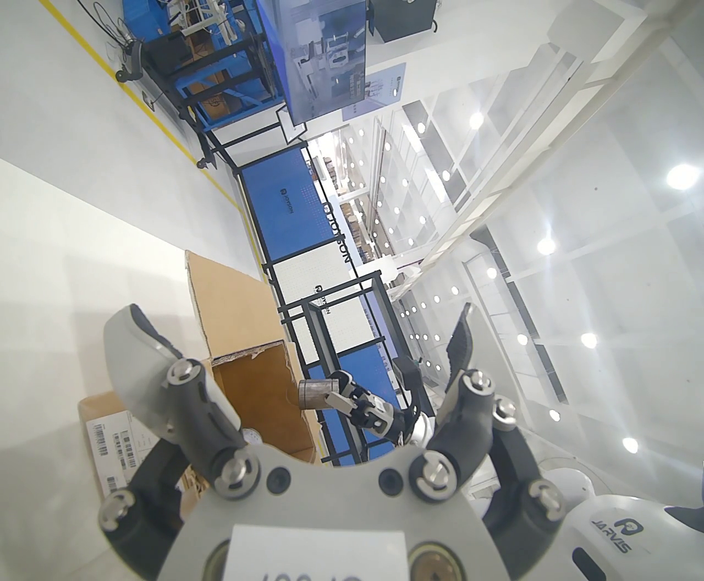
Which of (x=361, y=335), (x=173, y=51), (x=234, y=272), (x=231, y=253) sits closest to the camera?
(x=234, y=272)

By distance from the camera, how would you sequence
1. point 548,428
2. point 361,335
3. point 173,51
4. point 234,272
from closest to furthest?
point 234,272
point 173,51
point 361,335
point 548,428

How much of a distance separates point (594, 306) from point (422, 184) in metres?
3.610

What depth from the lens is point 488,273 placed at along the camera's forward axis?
535.9 cm

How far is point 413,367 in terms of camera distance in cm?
42.6

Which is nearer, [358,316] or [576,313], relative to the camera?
[358,316]

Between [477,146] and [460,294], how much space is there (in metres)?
2.990

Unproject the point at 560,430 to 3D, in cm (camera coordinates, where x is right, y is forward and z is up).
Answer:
(427.9, 474.1, -257.1)

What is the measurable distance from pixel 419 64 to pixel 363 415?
14.058 ft

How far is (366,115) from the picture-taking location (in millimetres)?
3657

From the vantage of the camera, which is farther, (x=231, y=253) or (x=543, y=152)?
(x=543, y=152)

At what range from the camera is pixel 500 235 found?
498.6 centimetres

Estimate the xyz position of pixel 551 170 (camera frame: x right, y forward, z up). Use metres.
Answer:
(3.582, 4.179, 2.076)

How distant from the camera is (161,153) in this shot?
196.0 centimetres

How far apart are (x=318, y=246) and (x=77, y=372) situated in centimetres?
333.6

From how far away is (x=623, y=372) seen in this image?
3.859m

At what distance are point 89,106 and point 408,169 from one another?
4937mm

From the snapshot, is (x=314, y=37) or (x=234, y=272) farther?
(x=314, y=37)

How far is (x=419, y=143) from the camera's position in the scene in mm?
4771

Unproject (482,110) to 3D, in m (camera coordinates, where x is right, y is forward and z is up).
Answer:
(2.433, 4.201, 3.078)

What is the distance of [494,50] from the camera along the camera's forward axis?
327.3cm

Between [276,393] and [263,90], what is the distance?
11.283 feet

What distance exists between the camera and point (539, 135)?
3.923m
